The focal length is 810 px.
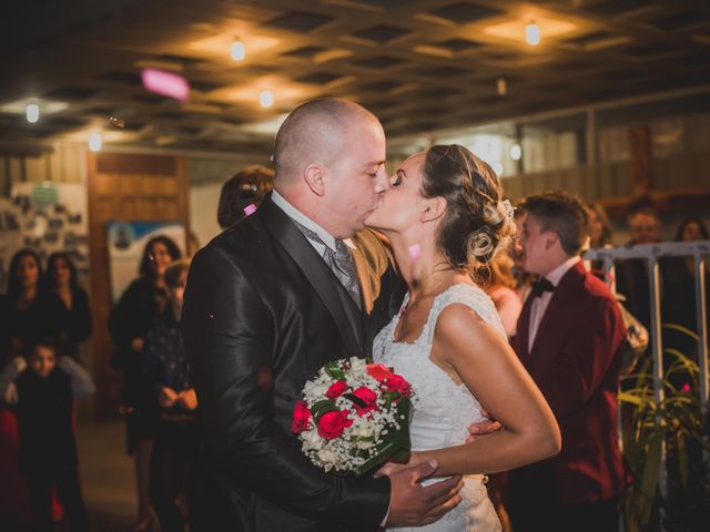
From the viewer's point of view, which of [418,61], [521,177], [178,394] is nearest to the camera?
[178,394]

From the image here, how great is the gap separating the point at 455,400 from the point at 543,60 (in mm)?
6932

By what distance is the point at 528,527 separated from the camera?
3320 mm

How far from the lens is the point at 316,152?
6.97 feet

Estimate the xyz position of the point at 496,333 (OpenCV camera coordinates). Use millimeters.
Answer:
(370, 176, 2133)

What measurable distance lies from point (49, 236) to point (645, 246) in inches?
368

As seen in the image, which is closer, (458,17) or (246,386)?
(246,386)

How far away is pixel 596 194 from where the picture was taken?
10875mm

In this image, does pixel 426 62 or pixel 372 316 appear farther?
pixel 426 62

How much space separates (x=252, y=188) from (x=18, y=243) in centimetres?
865

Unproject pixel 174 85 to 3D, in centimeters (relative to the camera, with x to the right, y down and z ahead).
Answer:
(-197, -197, 889)

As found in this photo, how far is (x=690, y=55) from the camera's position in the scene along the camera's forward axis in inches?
336

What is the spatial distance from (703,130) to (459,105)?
120 inches

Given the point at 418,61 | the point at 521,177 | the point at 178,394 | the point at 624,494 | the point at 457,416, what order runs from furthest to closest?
the point at 521,177 → the point at 418,61 → the point at 178,394 → the point at 624,494 → the point at 457,416

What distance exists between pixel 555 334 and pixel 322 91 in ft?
22.8

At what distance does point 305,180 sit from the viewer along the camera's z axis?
2143mm

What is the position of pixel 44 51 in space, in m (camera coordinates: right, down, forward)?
(-2.83, -1.96, 7.44)

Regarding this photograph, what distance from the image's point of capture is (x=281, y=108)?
10.3m

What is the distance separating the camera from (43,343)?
5.30 metres

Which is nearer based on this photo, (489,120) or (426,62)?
(426,62)

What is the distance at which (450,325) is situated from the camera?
7.09 ft

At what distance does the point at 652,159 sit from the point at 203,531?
9376mm

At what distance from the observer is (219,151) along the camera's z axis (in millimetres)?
13359
